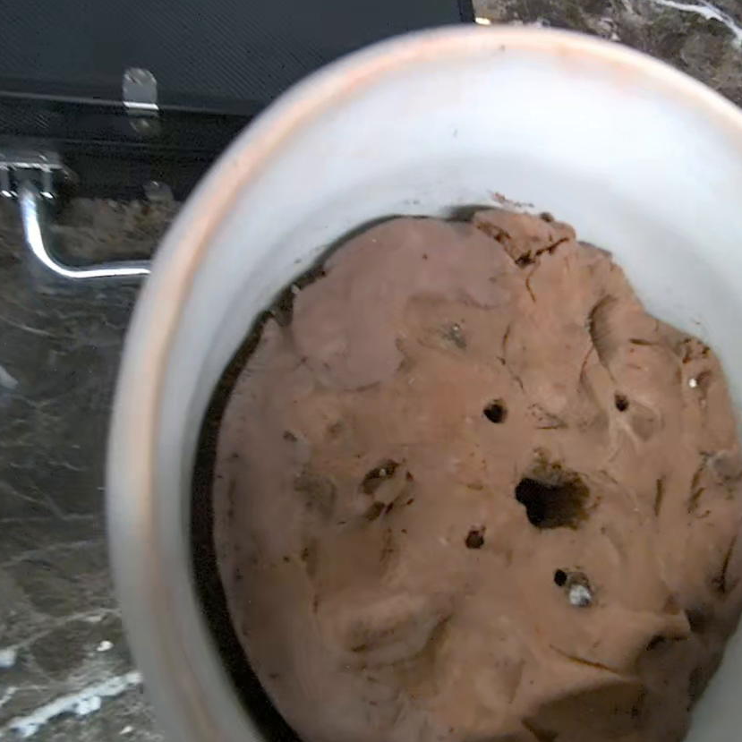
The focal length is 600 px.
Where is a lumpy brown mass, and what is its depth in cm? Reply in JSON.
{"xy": [492, 563], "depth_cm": 17.2}
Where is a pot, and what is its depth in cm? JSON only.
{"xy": [540, 119], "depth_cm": 16.6}
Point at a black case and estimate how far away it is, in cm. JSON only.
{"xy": [110, 48], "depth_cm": 23.0}
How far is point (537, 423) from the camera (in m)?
0.187
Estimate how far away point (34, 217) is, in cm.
24.7
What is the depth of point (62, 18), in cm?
22.6
